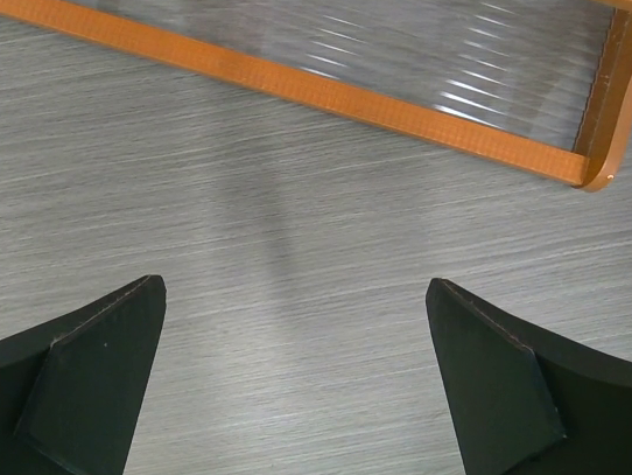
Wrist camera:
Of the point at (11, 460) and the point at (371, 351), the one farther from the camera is the point at (371, 351).
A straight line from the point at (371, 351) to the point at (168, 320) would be 14.9 cm long.
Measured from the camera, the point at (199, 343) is 33.0 cm away.
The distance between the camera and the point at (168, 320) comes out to 32.8 cm.
